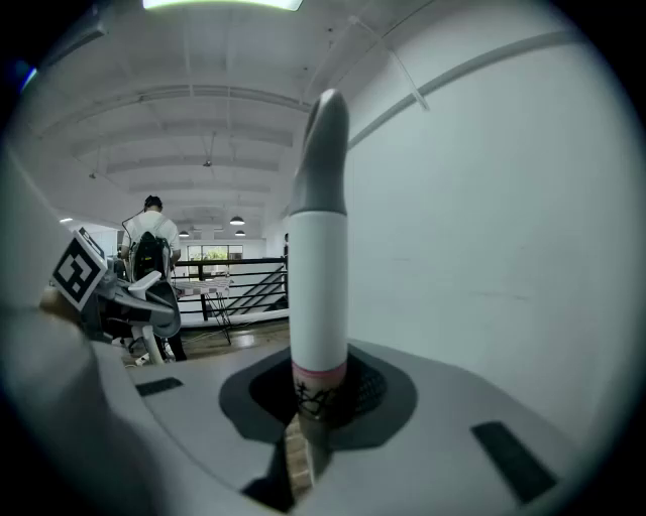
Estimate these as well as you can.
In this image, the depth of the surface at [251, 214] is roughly 725 cm.
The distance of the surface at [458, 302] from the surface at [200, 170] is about 609 cm.
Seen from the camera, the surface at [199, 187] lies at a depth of 422 cm.
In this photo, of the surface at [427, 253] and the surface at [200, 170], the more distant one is the surface at [200, 170].
